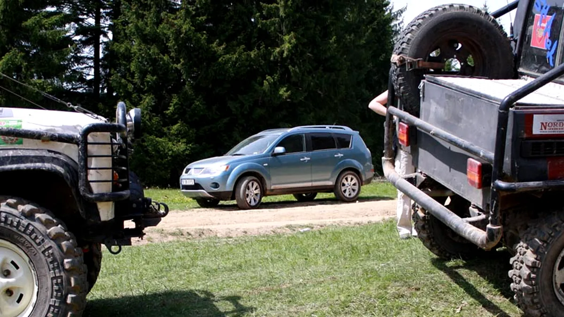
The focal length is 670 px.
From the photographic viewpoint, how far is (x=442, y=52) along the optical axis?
6395 millimetres

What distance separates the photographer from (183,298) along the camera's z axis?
6.10 meters

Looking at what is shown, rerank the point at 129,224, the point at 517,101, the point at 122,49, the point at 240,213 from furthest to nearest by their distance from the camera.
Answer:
the point at 122,49 > the point at 240,213 > the point at 129,224 > the point at 517,101

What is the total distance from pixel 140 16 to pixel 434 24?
22132 mm

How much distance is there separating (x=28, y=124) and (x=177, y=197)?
14.4 metres

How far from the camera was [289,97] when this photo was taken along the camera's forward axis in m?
27.9

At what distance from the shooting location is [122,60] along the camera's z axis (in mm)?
26719

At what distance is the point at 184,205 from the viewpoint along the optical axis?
16.2 m

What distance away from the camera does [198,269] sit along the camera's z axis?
733 cm

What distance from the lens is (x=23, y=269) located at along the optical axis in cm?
462

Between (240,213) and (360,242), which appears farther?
(240,213)

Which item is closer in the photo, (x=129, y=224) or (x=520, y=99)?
(x=520, y=99)

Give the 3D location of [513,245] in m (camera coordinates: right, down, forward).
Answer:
(1.74, 0.66, 5.06)

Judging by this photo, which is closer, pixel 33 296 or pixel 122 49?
pixel 33 296

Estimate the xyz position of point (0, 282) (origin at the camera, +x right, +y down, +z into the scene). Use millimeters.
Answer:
(-1908, 843, 4562)

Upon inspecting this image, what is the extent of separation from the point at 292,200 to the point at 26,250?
519 inches

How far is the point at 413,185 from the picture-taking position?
248 inches

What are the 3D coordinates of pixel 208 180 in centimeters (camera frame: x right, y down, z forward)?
(-162, 49, 1483)

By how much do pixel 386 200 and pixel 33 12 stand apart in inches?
620

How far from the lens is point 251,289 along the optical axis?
625cm

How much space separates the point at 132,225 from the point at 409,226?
13.2 ft

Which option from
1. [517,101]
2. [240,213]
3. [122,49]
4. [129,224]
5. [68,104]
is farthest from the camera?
[122,49]

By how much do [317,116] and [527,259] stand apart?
82.9ft
